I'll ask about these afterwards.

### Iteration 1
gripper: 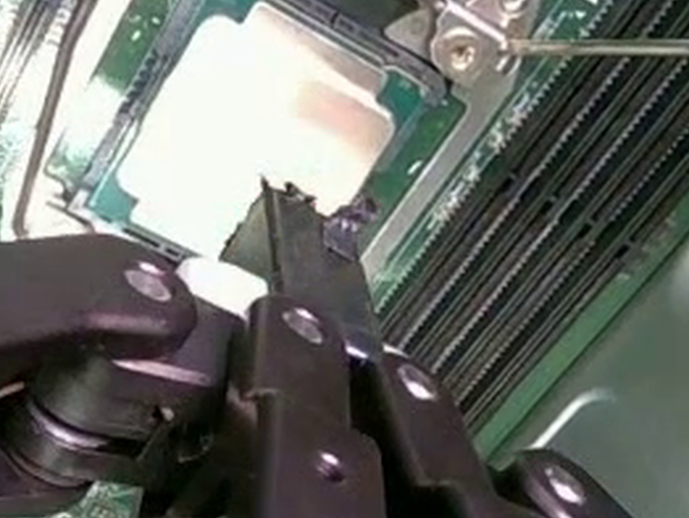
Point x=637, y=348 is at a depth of 230 mm.
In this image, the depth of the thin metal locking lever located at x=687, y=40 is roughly 204 mm.

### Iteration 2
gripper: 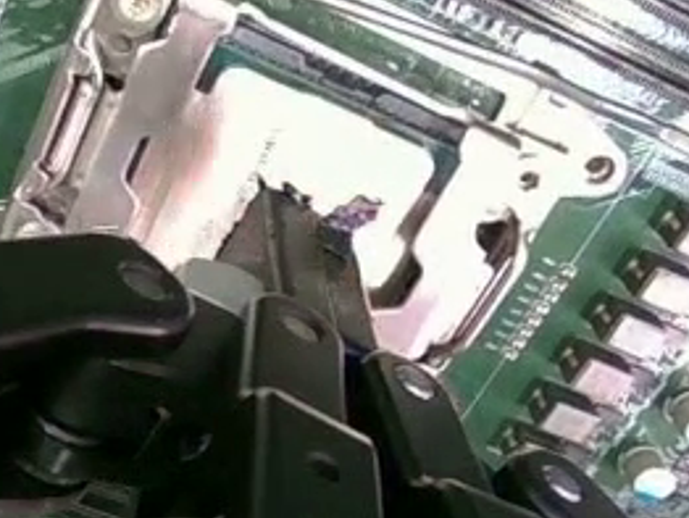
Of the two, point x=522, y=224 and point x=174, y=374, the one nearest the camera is point x=174, y=374.
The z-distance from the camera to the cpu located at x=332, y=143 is 168 mm.
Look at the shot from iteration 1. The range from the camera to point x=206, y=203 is 201 mm.

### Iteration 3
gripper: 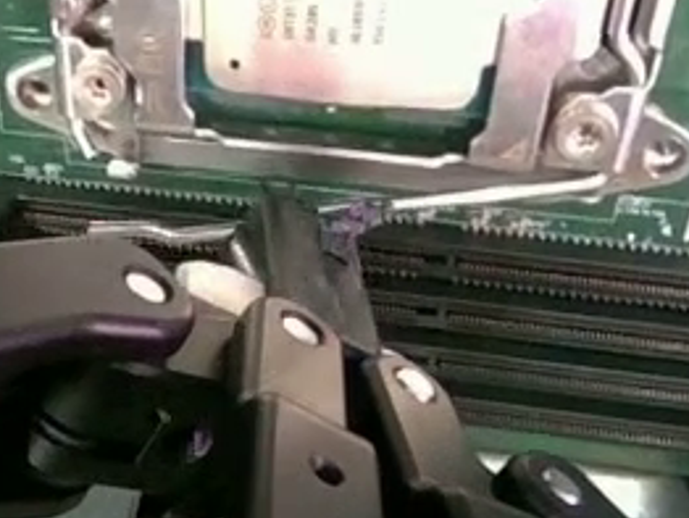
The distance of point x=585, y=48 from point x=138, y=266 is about 67 mm.
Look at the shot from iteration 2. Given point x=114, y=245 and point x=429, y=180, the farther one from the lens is point x=429, y=180.
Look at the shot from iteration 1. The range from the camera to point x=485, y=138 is 211 mm.
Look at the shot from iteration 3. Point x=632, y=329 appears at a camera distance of 169 mm.
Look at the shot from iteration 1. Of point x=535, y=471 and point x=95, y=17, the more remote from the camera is point x=95, y=17.
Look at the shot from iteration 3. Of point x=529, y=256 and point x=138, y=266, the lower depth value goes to point x=138, y=266.
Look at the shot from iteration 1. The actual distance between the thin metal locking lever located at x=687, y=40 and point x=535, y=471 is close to 112 mm.
